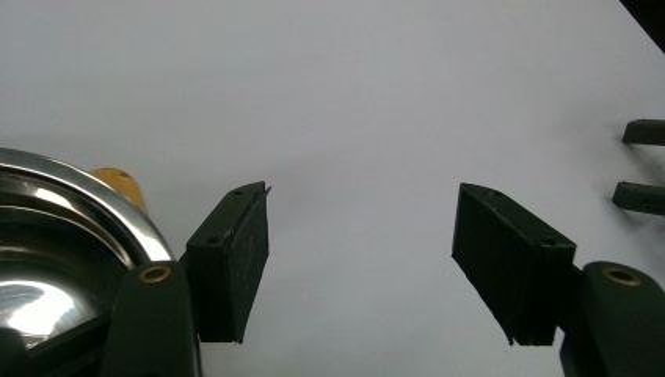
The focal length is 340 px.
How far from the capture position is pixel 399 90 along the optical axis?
255 millimetres

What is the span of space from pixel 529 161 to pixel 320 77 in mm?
180

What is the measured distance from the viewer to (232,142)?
19.5cm

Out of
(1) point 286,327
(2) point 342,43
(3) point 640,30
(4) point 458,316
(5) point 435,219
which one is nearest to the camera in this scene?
(1) point 286,327

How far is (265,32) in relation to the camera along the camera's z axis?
235 millimetres

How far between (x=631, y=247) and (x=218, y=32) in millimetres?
353

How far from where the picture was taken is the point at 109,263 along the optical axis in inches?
5.10

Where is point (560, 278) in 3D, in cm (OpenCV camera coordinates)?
(4.7, 1.9, 7.0)

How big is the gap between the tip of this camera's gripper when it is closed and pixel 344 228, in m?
0.084

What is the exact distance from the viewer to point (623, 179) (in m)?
0.305

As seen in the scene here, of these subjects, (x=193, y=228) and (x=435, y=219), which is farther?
(x=435, y=219)

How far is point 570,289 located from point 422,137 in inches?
7.32

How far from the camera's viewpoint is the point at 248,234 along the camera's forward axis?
0.275 ft

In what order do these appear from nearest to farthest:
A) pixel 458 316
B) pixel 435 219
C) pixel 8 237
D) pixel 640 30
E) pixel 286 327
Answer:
pixel 8 237 → pixel 286 327 → pixel 458 316 → pixel 435 219 → pixel 640 30

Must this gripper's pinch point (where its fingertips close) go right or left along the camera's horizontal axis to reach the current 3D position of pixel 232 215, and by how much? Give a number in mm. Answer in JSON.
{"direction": "left", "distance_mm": 33}

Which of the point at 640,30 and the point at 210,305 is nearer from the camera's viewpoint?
the point at 210,305

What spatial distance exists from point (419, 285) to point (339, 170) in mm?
83

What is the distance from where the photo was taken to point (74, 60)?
0.184 meters

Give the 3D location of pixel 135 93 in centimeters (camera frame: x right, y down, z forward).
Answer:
(-10.9, -5.3, 18.7)

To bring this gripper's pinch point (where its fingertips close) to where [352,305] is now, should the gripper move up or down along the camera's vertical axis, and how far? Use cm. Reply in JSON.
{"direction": "down", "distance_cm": 5.4}

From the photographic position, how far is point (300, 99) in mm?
222

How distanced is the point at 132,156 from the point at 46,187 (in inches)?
2.44

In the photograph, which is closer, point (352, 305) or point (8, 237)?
point (8, 237)

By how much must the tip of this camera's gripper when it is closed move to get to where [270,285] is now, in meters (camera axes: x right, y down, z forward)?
(-0.041, 0.041, 0.057)

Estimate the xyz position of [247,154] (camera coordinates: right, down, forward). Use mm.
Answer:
(-49, -19, 195)

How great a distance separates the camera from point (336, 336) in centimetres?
17.2

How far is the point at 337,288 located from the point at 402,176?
0.086 meters
